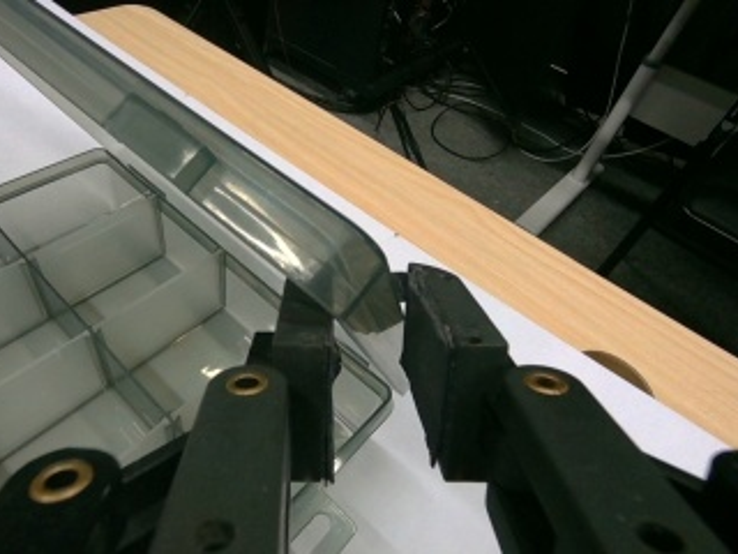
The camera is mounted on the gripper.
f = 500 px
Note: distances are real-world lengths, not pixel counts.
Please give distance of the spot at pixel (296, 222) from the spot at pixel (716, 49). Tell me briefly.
Approximately 1614mm.
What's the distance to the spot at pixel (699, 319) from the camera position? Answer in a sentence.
It's about 1332mm away.
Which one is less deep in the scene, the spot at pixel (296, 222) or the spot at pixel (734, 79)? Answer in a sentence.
The spot at pixel (296, 222) is in front.
